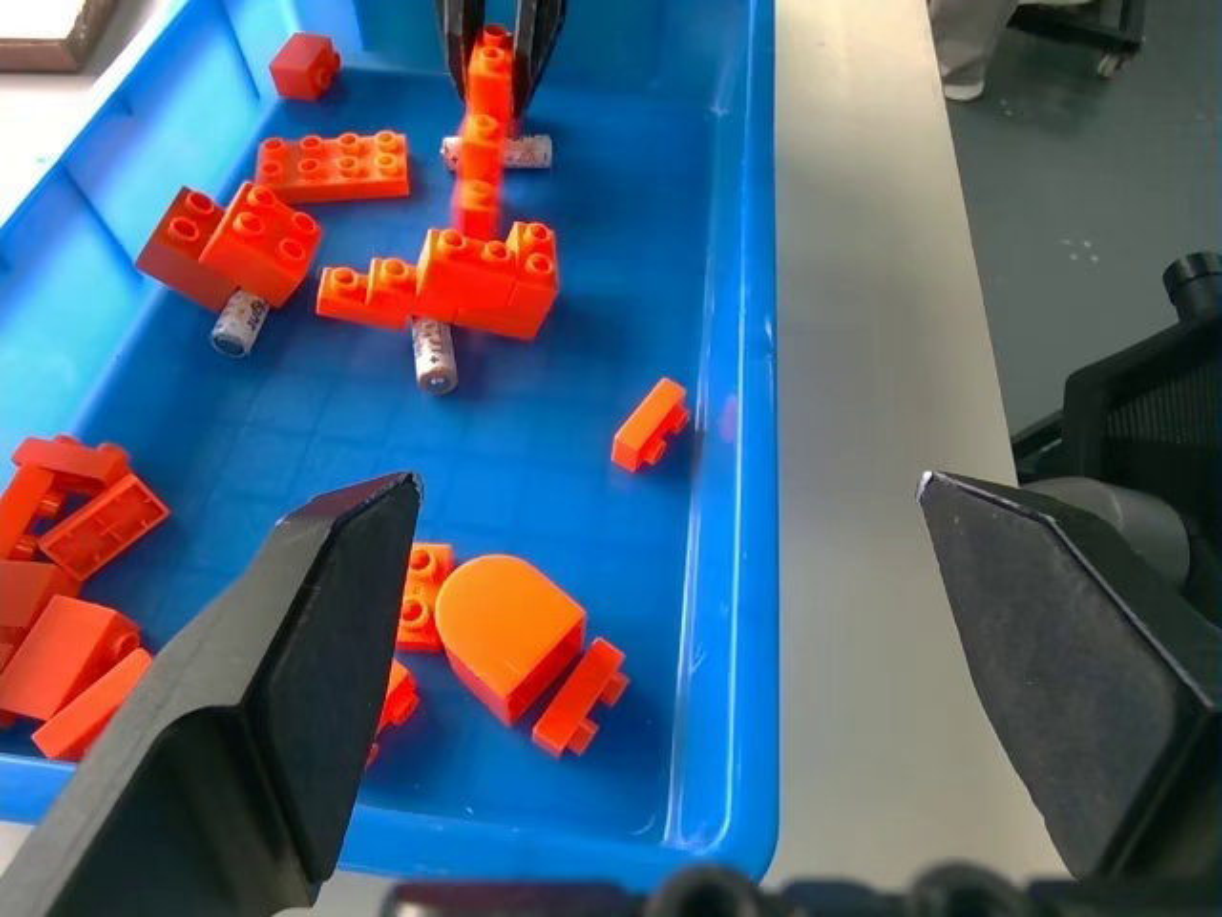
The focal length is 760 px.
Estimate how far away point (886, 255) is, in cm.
31.1
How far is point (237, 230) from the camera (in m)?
0.24
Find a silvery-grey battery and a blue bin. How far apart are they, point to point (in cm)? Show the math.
Silvery-grey battery: pixel (430, 335), depth: about 25.1 cm
Blue bin: pixel (655, 96), depth: about 34.6 cm
Offset in the image plane: about 15.0 cm
Depth offset = 34.6 - 25.1 = 9.5 cm
Straight-line distance = sqrt(offset in the image plane^2 + depth offset^2) = sqrt(15.0^2 + 9.5^2) = 17.8 cm
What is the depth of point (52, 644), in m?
0.19
